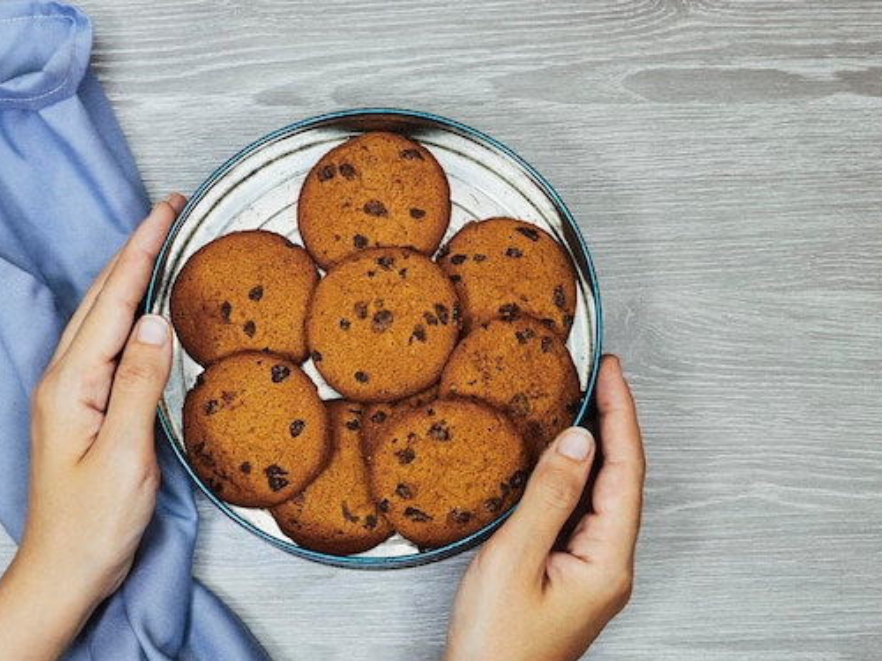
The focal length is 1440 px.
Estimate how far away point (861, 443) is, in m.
0.705
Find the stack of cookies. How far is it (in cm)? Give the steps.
Location: (380, 355)
Edge pixels: (196, 471), (556, 242)
Span in pixels = sqrt((556 - 196)**2 + (471 - 242)**2) = 427 px
Physical span ~ 18.3 cm
Depth = focal length * physical span / span in pixels = 1440 * 18.3 / 427 = 61.7 cm
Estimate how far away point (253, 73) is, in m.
0.709
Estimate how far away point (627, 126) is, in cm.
70.9
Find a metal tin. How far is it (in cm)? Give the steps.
Location: (276, 210)
Edge pixels: (159, 408), (519, 157)
Span in pixels = sqrt((519 - 159)**2 + (408 - 157)**2) = 439 px
Physical span ~ 19.8 cm
Depth = focal length * physical span / span in pixels = 1440 * 19.8 / 439 = 64.9 cm
